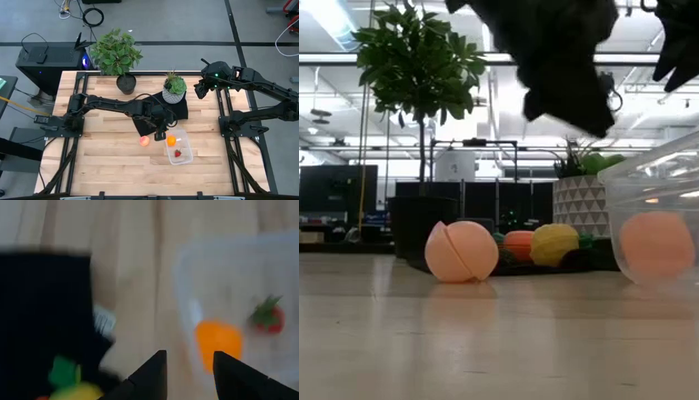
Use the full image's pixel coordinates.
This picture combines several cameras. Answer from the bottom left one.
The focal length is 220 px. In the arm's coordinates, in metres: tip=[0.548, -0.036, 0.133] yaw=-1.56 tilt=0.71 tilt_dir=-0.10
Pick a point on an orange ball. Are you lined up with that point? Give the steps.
Orange ball: at (219, 339)
Going straight down, the gripper lands at: (170, 386)
Error right in the image ≈ 0.042 m
Error up in the image ≈ 0.038 m
Image right, in the arm's axes = (cos(yaw), sin(yaw)) = (cos(-1.56), sin(-1.56)) = (0.011, -1.000)
Image up, in the arm's axes = (-sin(yaw), cos(yaw)) = (1.000, 0.011)
Move = error right * image right + error up * image up = 0.042 * (0.011, -1.000) + 0.038 * (1.000, 0.011) = (0.038, -0.042) m
Goal = tip + move = (0.548, -0.036) + (0.038, -0.042) = (0.586, -0.078) m
Length of the move = sqrt(0.038^2 + (-0.042)^2) = 0.057 m
Lined up (within 0.02 m)? 0.057 >= 0.02, so no
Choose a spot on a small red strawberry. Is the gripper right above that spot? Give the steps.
Small red strawberry: at (268, 317)
Going straight down, the gripper lands at: (170, 386)
Error right in the image ≈ 0.106 m
Error up in the image ≈ 0.071 m
Image right, in the arm's axes = (cos(yaw), sin(yaw)) = (cos(-1.56), sin(-1.56)) = (0.011, -1.000)
Image up, in the arm's axes = (-sin(yaw), cos(yaw)) = (1.000, 0.011)
Move = error right * image right + error up * image up = 0.106 * (0.011, -1.000) + 0.071 * (1.000, 0.011) = (0.072, -0.105) m
Goal = tip + move = (0.548, -0.036) + (0.072, -0.105) = (0.620, -0.141) m
Length of the move = sqrt(0.072^2 + (-0.105)^2) = 0.127 m
Lined up (within 0.02 m)? 0.127 >= 0.02, so no
